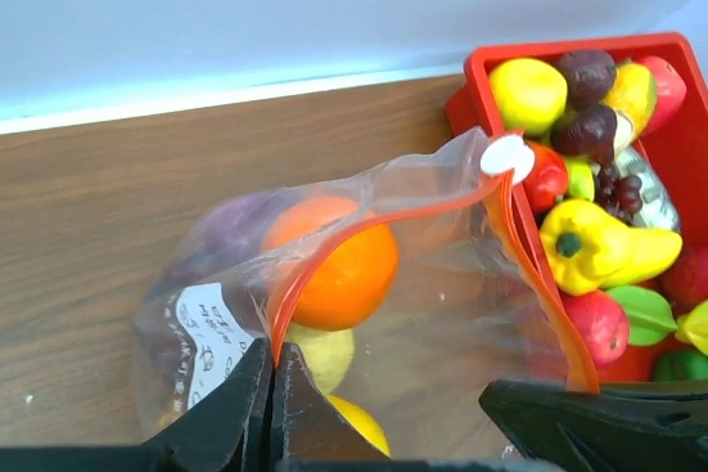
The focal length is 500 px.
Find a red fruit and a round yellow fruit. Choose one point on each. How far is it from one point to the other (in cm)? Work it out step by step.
Red fruit: pixel (598, 317), depth ≈ 42.7 cm
Round yellow fruit: pixel (530, 88), depth ≈ 43.8 cm
Offset in the image plane ≈ 20.8 cm
Depth offset = 43.8 - 42.7 = 1.1 cm
Total distance = √(offset in the image plane² + depth offset²) = √(20.8² + 1.1²) = 20.8 cm
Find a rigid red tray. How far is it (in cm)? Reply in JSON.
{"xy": [675, 149], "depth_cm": 55.1}
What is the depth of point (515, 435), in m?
0.207
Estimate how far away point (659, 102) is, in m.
0.505
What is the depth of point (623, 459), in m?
0.169
